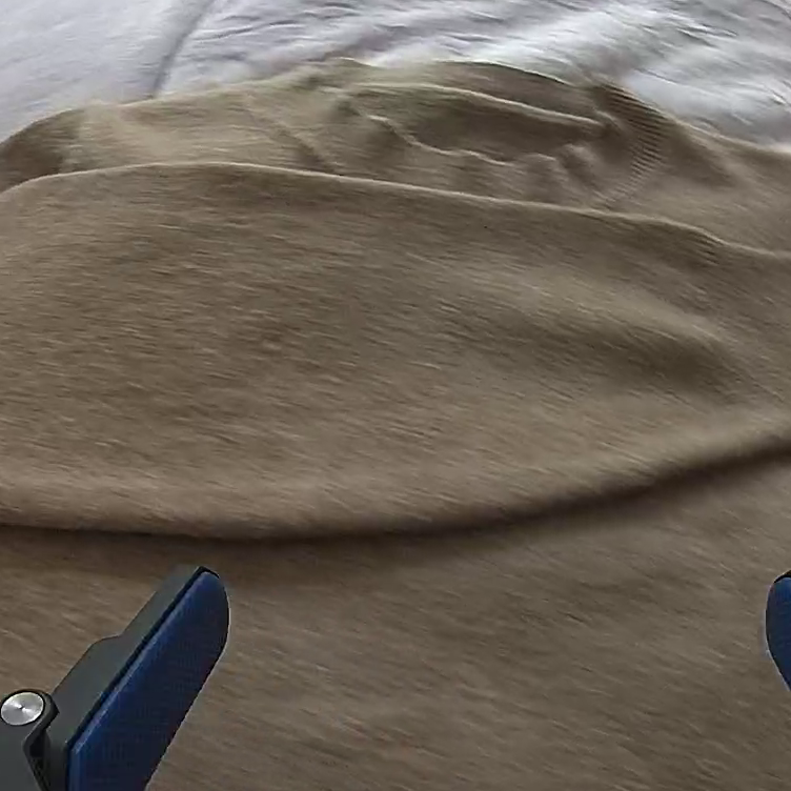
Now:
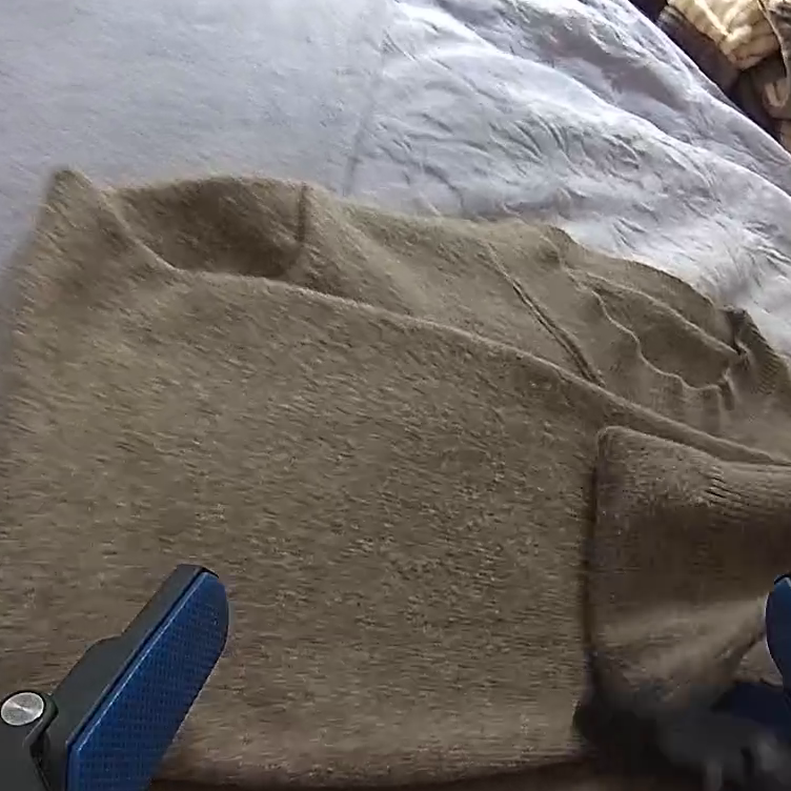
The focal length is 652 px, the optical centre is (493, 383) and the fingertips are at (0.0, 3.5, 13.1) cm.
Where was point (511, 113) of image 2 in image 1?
out of view
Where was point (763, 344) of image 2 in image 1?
[643, 109]
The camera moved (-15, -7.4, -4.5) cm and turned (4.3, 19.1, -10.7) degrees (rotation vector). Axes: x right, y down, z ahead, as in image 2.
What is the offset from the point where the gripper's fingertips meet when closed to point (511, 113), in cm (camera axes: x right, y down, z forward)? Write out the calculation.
Same point in image 1: out of view, so can't triangulate
Depth: about 31.6 cm
Right of the camera: about 0.9 cm
Down from the camera: about -13.9 cm
From the fingertips = (right, down, depth) - fingertips = (0.9, -13.9, 31.6) - (0.0, 3.5, 13.1) = (0.9, -17.4, 18.5) cm
Between the fingers? no
